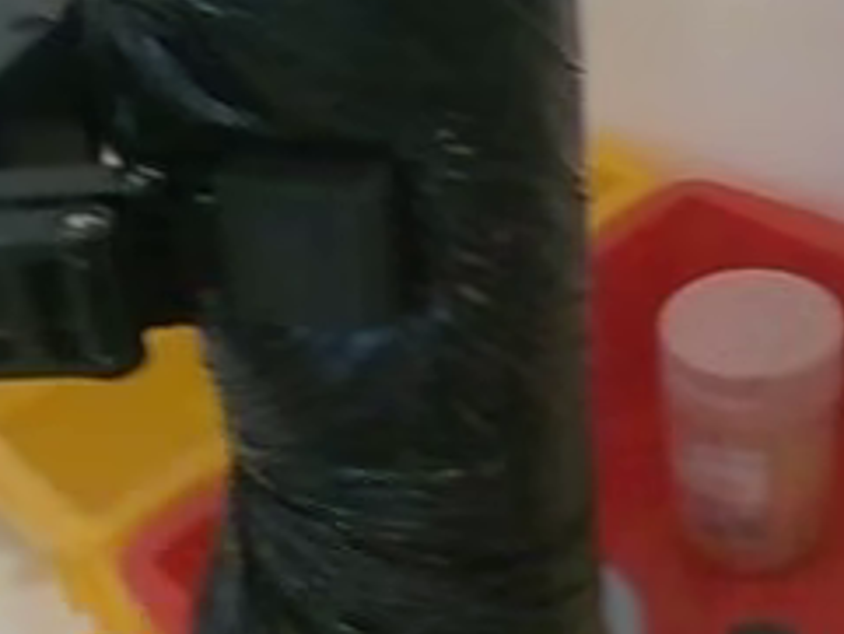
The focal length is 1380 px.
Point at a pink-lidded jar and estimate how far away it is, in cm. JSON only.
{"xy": [751, 341], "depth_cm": 37.3}
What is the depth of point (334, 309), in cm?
14.8
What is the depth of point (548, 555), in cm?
17.4
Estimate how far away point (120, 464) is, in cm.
50.2
